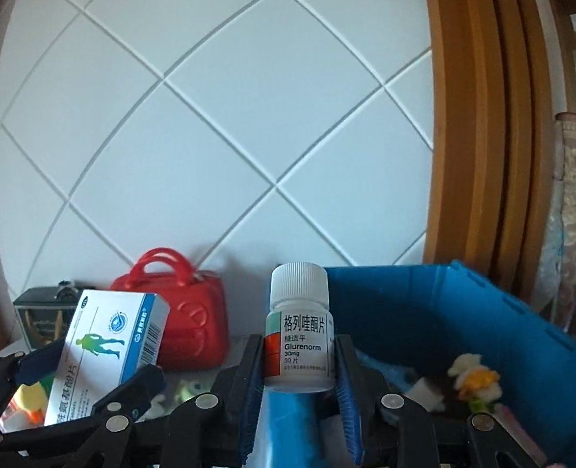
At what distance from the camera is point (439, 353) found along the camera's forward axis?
0.572 meters

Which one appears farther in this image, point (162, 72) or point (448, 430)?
point (162, 72)

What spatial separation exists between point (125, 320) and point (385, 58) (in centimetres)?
87.8

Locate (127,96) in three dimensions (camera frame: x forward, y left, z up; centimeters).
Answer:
(65.7, 41.9, 36.9)

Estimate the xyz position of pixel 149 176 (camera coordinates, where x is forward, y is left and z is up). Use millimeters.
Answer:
(714, 356, 154)

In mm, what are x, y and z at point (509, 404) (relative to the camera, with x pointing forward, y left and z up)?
(335, -361, -269)

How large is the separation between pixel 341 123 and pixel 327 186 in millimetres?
174

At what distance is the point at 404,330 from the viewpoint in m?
0.606

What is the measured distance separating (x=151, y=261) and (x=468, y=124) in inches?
34.76

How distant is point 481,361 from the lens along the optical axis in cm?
43.5

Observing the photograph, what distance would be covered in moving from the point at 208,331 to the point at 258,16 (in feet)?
2.653

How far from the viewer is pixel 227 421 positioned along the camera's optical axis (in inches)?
2.66

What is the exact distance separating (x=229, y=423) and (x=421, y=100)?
3.039ft

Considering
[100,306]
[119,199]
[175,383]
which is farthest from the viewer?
[119,199]

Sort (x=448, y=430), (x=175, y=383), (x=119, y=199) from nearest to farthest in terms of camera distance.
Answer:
(x=448, y=430)
(x=175, y=383)
(x=119, y=199)

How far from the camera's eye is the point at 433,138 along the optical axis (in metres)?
0.738

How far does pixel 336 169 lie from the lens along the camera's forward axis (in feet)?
2.570

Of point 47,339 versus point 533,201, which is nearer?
point 47,339

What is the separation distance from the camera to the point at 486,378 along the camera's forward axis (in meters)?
0.340

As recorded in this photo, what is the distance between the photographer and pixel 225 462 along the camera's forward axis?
0.059m

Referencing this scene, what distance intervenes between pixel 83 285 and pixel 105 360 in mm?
786

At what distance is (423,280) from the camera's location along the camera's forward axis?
0.594m

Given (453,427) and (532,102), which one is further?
(532,102)
